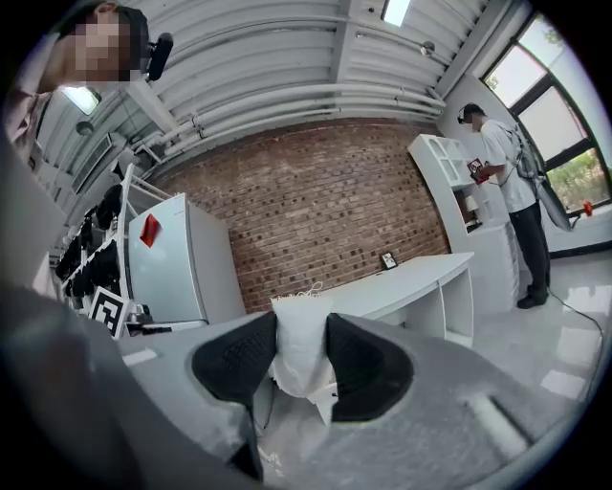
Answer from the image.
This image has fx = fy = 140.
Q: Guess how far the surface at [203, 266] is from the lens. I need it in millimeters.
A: 686 millimeters.
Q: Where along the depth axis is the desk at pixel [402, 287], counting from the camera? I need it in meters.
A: The camera is 0.681 meters from the desk at pixel [402, 287].
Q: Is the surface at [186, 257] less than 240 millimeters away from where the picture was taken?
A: no
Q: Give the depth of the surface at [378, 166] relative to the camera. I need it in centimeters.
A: Somewhere near 131.4 centimeters.
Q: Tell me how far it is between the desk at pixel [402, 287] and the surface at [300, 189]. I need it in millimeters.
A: approx 1092 millimeters
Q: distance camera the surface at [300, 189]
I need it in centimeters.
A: 127.2 centimeters.
